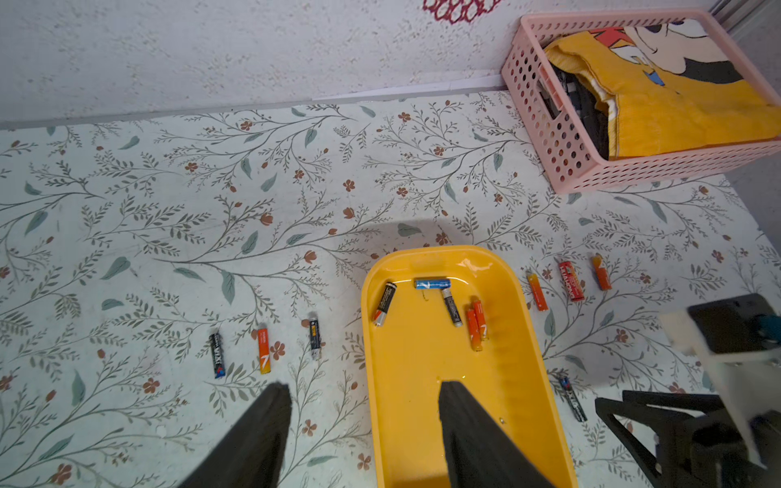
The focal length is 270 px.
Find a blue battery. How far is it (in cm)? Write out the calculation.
Pixel: (440, 283)
Endpoints: (414, 284), (450, 284)
Span in pixels = 450 - 414 = 36 px
Real span: about 4.3 cm
Depth = focal length * real span / span in pixels = 270 * 4.3 / 36 = 32.2 cm
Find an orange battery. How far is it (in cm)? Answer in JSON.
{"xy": [470, 312], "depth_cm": 31.6}
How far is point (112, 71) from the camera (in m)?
0.346
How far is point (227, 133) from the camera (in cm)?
38.3
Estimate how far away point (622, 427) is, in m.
0.247
